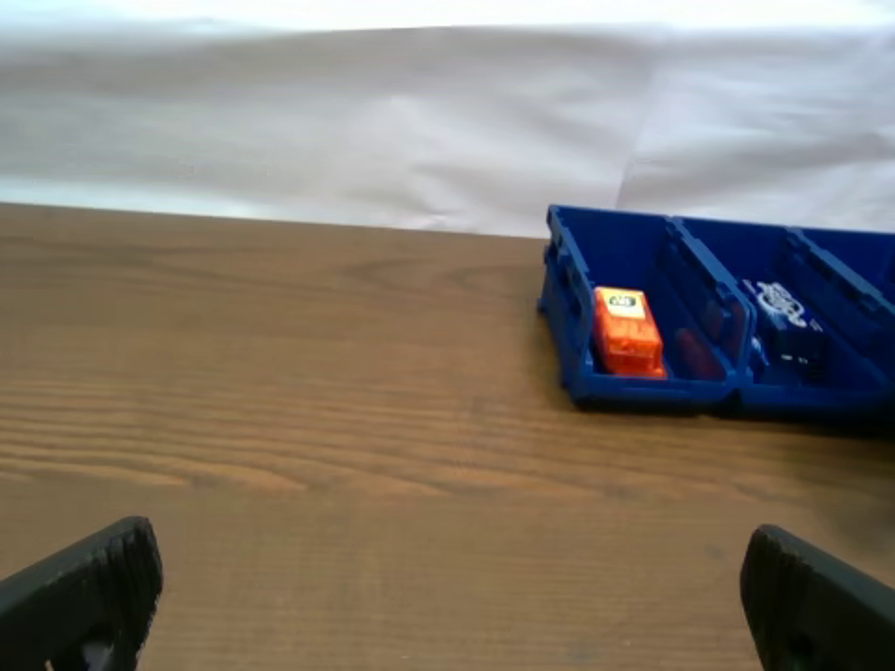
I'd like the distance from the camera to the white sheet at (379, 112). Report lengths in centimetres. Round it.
The white sheet at (379, 112) sits about 56 cm away.
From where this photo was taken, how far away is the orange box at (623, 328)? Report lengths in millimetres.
It's roughly 397 mm from the lens.
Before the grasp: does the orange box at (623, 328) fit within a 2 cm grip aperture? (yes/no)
No
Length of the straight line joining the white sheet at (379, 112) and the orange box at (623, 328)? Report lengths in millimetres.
The distance is about 316 mm.
